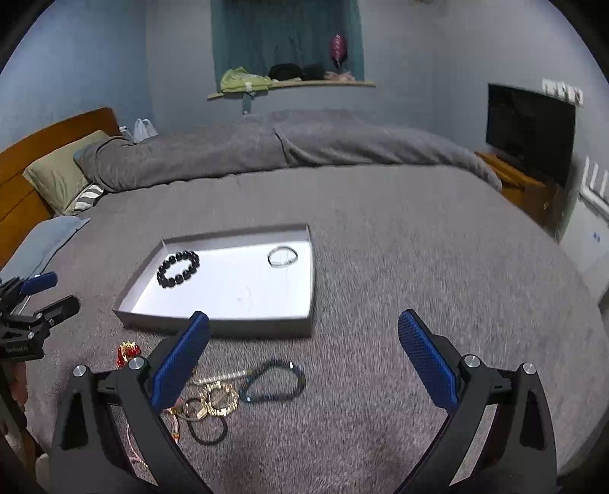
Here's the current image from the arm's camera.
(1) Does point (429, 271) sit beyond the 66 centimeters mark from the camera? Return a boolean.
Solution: False
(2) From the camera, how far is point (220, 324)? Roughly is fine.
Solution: 24 centimeters.
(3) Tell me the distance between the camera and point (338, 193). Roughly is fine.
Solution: 55 centimeters.
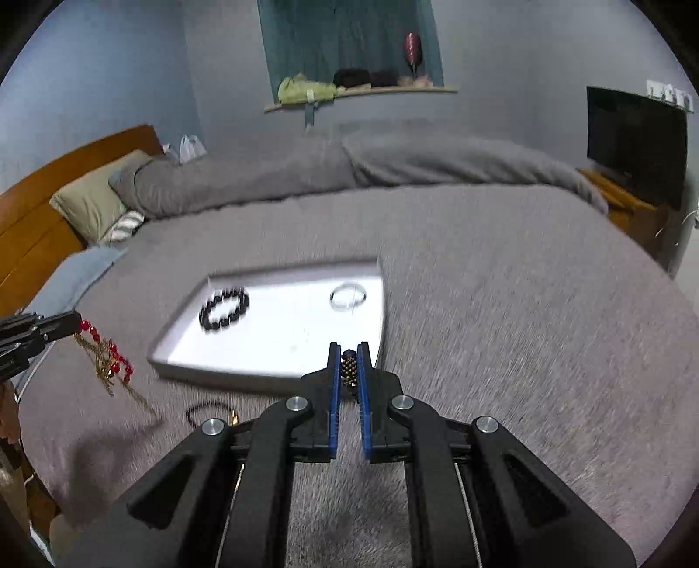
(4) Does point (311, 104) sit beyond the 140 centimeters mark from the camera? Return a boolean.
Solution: True
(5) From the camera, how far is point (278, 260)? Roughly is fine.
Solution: 47 centimeters.
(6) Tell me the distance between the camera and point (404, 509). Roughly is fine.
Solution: 14 centimeters.
